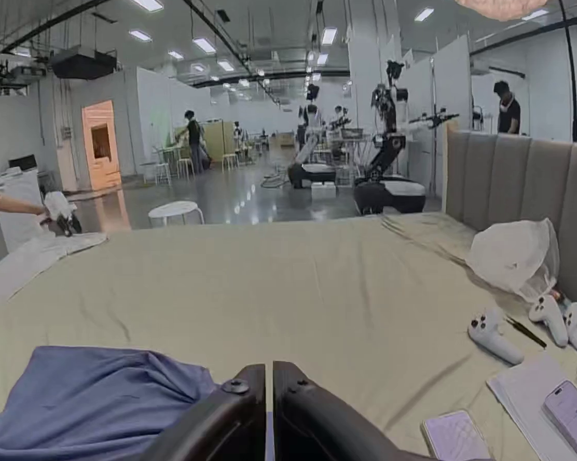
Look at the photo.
Operator: From the camera's point of view, is the white bag or the spot at (x=422, y=70) farther away? Answer in JSON.
Robot: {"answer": "spot at (x=422, y=70)"}
